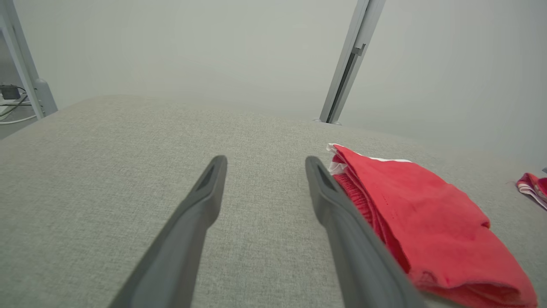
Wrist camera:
If I drew a straight line from the surface at (351,170) to the surface at (156,11), how long would it be? (Unit: mm)
approximately 673 mm
Depth comparison between the surface at (156,11) and the surface at (92,278): which is farther?
the surface at (156,11)
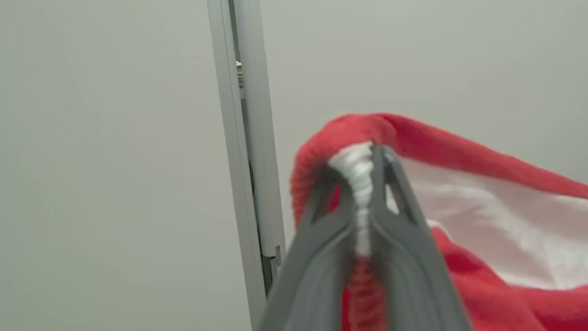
If I drew a straight line from the surface at (206,128) to the surface at (519,14), how long would it be? (Unit: mm)
approximately 690 mm
Depth comparison between the surface at (577,20) and the surface at (57,265): which is farther?
the surface at (577,20)
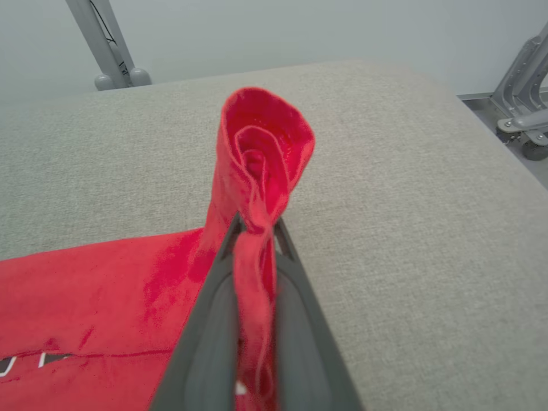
If I drew a straight line from the surface at (157,205) to the surface at (16,396), how long would it be? (Unit: mm)
approximately 136 mm
Depth comparison between the surface at (421,17) and the surface at (324,264): which is farther?
the surface at (421,17)
